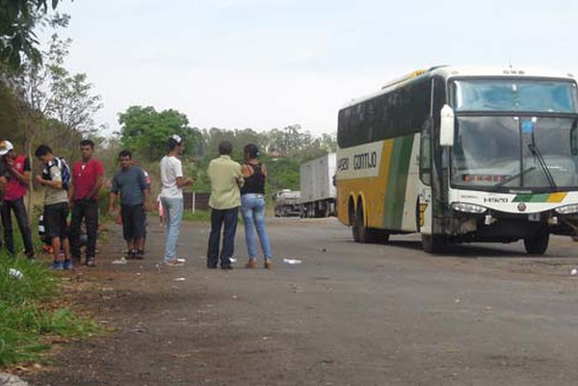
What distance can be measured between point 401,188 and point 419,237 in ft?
24.2

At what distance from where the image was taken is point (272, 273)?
546 inches

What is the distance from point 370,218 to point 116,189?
31.6ft

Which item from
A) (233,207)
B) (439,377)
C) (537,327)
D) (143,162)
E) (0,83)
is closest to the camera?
(439,377)

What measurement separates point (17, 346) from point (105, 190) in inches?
1269

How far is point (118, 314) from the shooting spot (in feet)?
30.9

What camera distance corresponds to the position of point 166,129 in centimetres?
7444

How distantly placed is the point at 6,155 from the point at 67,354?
7.60 metres

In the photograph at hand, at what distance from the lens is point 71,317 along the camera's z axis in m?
8.51

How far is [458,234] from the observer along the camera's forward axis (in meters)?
18.5

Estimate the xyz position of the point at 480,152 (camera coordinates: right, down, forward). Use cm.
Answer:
(346, -72, 1822)

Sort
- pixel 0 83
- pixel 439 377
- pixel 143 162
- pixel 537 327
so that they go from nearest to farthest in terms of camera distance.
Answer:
pixel 439 377
pixel 537 327
pixel 0 83
pixel 143 162

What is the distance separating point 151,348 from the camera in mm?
7547

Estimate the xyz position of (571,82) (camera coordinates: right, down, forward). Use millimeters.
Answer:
(5287, -2062, 18828)

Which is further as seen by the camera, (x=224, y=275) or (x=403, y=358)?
(x=224, y=275)

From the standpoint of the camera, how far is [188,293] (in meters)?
11.1

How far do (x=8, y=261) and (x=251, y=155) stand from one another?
4.21m

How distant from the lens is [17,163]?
1437cm

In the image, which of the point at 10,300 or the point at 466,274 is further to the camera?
the point at 466,274

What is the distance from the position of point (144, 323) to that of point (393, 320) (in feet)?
7.31

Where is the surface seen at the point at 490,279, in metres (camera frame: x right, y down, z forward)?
(2.73, 1.17, 13.63)

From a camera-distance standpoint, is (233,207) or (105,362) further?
(233,207)

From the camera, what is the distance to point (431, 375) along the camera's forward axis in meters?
6.55
